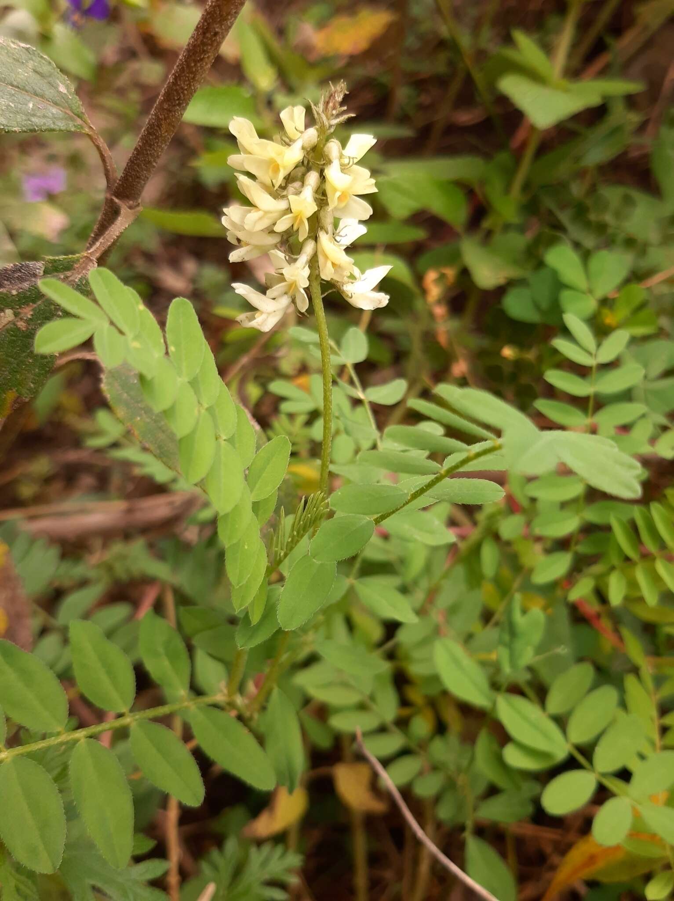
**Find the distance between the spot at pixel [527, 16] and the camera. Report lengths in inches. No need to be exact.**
The depth is 14 in.

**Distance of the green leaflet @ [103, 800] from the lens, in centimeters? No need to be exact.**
Its depth is about 14 cm.

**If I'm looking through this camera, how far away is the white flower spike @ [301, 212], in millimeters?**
About 143 mm from the camera.

